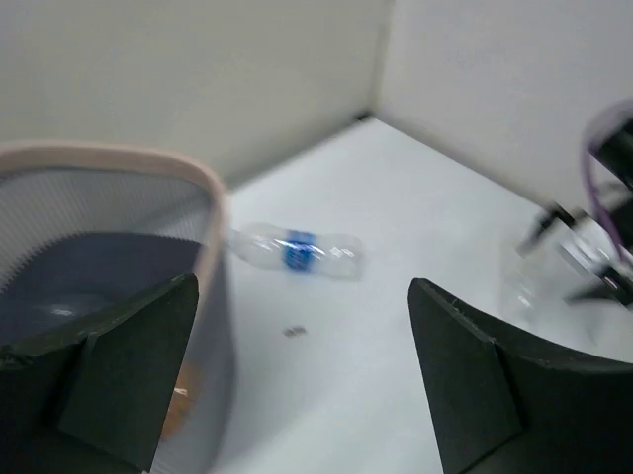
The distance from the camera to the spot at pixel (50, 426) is 7.0 centimetres.
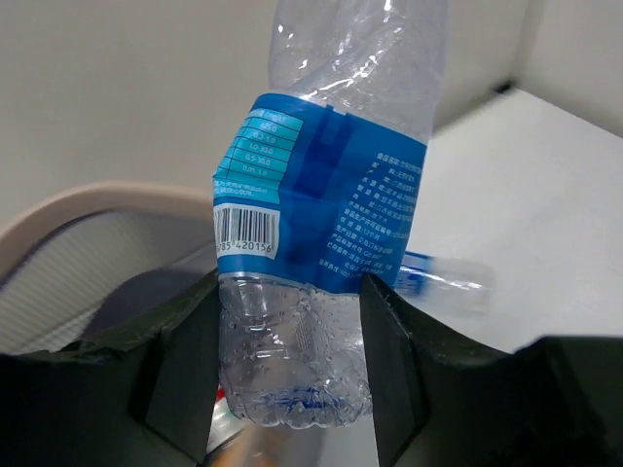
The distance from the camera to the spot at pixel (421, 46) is 14.8 centimetres.
